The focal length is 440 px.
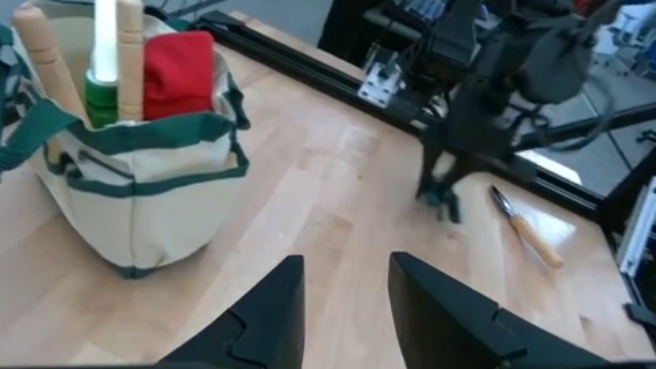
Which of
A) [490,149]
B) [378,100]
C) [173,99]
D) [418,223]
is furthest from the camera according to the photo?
[378,100]

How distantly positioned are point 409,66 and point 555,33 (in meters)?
0.311

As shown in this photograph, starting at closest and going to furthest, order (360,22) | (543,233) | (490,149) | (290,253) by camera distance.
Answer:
(290,253)
(490,149)
(543,233)
(360,22)

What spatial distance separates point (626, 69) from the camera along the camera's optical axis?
5371 millimetres

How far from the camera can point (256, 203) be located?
1.487ft

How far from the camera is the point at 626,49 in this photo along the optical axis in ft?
17.622

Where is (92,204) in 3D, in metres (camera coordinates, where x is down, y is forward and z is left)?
(0.013, 0.266, 0.148)

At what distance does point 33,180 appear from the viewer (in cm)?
36.6

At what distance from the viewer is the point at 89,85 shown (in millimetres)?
286

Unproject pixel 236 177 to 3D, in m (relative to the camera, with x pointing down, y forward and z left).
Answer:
(-0.005, 0.311, 0.066)

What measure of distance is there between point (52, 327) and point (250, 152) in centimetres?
29.2

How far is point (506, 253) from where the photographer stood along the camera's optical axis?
0.559 m

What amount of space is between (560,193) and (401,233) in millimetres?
365

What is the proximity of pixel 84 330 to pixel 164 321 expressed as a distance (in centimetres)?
5.3

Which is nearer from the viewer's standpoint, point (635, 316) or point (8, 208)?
point (8, 208)

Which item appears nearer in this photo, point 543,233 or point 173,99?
point 173,99

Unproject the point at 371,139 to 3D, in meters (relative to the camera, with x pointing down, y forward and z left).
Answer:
(-0.066, 0.659, -0.063)

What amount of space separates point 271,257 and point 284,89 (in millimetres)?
352

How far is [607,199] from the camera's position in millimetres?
722

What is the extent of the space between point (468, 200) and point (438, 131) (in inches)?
6.42

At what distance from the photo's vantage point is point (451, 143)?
1.620 ft

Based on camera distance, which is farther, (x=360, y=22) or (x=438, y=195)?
(x=360, y=22)

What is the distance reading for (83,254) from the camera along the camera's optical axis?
33.1 centimetres
